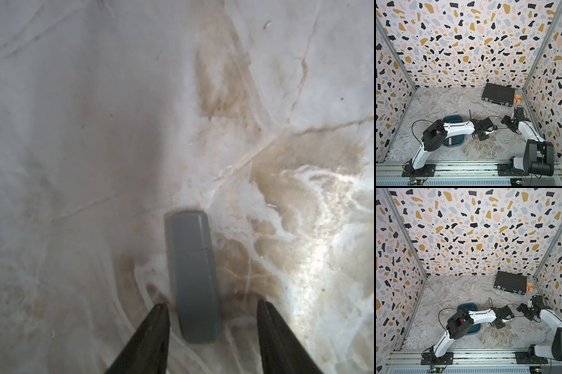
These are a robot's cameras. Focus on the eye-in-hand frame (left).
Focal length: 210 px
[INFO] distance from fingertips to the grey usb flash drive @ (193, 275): 2.0 centimetres
